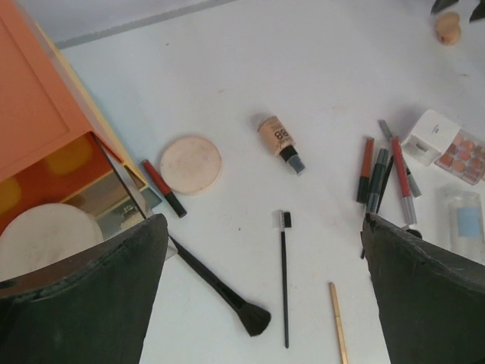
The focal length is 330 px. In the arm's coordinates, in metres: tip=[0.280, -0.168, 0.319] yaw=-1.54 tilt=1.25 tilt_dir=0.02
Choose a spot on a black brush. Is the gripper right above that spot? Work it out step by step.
Black brush: pixel (253, 314)
Where the gripper would land: (262, 278)
Error right in the image ≈ -0.012 m
Error up in the image ≈ -0.046 m
Image right, in the arm's axes = (cos(yaw), sin(yaw)) = (cos(-1.54), sin(-1.54)) = (0.031, -1.000)
Image up, in the arm's axes = (-sin(yaw), cos(yaw)) = (1.000, 0.031)
Move = error right · image right + error up · image up = -0.012 · (0.031, -1.000) + (-0.046) · (1.000, 0.031) = (-0.046, 0.011) m
Goal = tip + move = (0.280, -0.168) + (-0.046, 0.011) = (0.234, -0.157) m
Length of the move = √((-0.046)² + 0.011²) = 0.047 m
Lined up (within 0.02 m)? 0.047 ≥ 0.02, so no
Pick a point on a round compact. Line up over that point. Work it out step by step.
Round compact: pixel (190, 162)
Where the gripper would land: (262, 278)
Error right in the image ≈ -0.105 m
Error up in the image ≈ 0.160 m
Image right, in the arm's axes = (cos(yaw), sin(yaw)) = (cos(-1.54), sin(-1.54)) = (0.031, -1.000)
Image up, in the arm's axes = (-sin(yaw), cos(yaw)) = (1.000, 0.031)
Move = error right · image right + error up · image up = -0.105 · (0.031, -1.000) + 0.160 · (1.000, 0.031) = (0.157, 0.110) m
Goal = tip + move = (0.280, -0.168) + (0.157, 0.110) = (0.437, -0.058) m
Length of the move = √(0.157² + 0.110²) = 0.192 m
Lined up already (within 0.02 m)? 0.192 ≥ 0.02, so no
